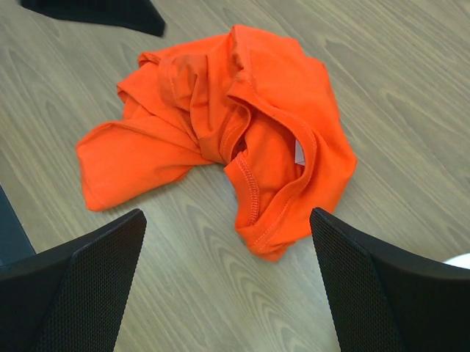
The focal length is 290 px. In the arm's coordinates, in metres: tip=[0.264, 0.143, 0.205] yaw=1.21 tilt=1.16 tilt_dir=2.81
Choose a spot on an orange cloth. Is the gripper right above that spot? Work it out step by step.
Orange cloth: at (242, 69)
Going straight down, the gripper lands at: (243, 238)
Error right in the image ≈ 0.004 m
Error up in the image ≈ 0.162 m
Image right, in the arm's axes = (cos(yaw), sin(yaw)) = (cos(1.21), sin(1.21)) = (0.353, 0.936)
Image up, in the arm's axes = (-sin(yaw), cos(yaw)) = (-0.936, 0.353)
Move = error right * image right + error up * image up = 0.004 * (0.353, 0.936) + 0.162 * (-0.936, 0.353) = (-0.150, 0.061) m
Target = tip + move = (0.264, 0.143) + (-0.150, 0.061) = (0.114, 0.204) m
Length of the move = sqrt((-0.150)^2 + 0.061^2) = 0.162 m
Lined up (within 0.02 m)? 0.162 >= 0.02, so no
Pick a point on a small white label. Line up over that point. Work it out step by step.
Small white label: at (299, 153)
Going straight down, the gripper lands at: (243, 238)
Error right in the image ≈ 0.060 m
Error up in the image ≈ 0.086 m
Image right, in the arm's axes = (cos(yaw), sin(yaw)) = (cos(1.21), sin(1.21)) = (0.353, 0.936)
Image up, in the arm's axes = (-sin(yaw), cos(yaw)) = (-0.936, 0.353)
Move = error right * image right + error up * image up = 0.060 * (0.353, 0.936) + 0.086 * (-0.936, 0.353) = (-0.059, 0.087) m
Target = tip + move = (0.264, 0.143) + (-0.059, 0.087) = (0.205, 0.230) m
Length of the move = sqrt((-0.059)^2 + 0.087^2) = 0.105 m
Already lined up (within 0.02 m)? 0.105 >= 0.02, so no
